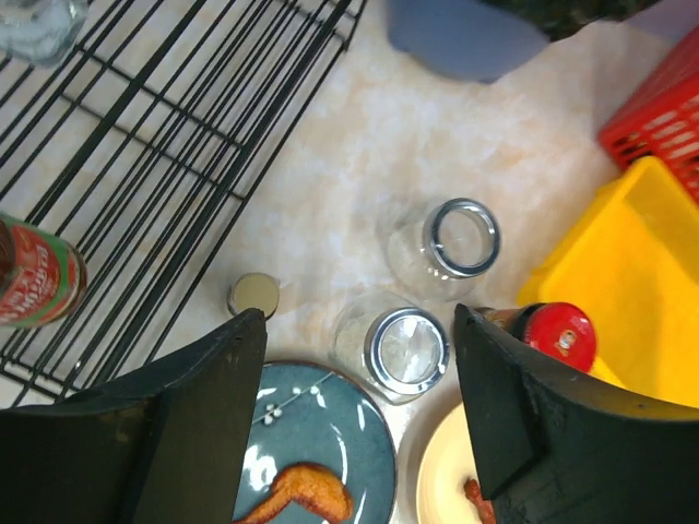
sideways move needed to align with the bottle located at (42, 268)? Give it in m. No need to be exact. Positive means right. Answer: -0.14
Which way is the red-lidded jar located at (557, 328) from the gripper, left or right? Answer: right
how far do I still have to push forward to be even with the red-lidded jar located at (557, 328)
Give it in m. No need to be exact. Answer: 0.10
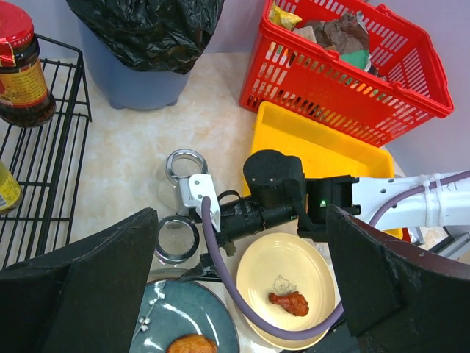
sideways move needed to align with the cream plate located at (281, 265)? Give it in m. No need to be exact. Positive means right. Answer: 0.08
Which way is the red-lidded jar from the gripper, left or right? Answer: left
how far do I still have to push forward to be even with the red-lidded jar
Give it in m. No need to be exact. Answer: 0.20
